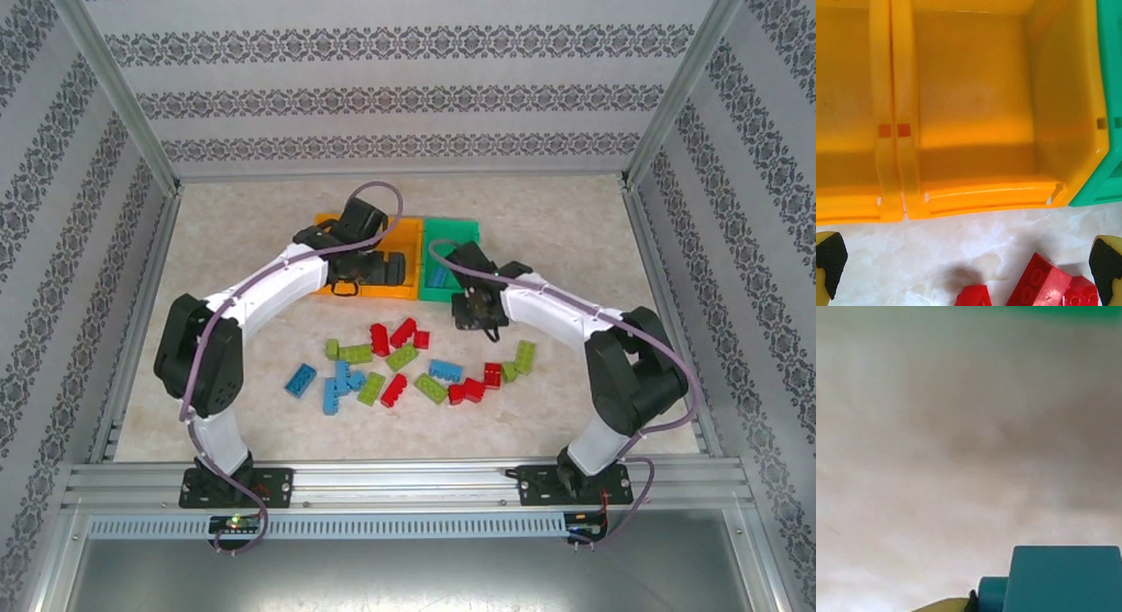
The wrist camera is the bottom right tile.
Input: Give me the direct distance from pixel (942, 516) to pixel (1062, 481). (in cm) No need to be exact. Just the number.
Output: 3
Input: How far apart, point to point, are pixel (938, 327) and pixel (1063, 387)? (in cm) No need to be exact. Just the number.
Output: 3
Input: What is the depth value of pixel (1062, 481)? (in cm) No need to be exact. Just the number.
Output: 14
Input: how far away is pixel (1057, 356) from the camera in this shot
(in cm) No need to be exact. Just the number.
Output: 13
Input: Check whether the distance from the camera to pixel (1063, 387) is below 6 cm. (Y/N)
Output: N
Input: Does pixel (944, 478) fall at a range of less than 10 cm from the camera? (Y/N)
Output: N
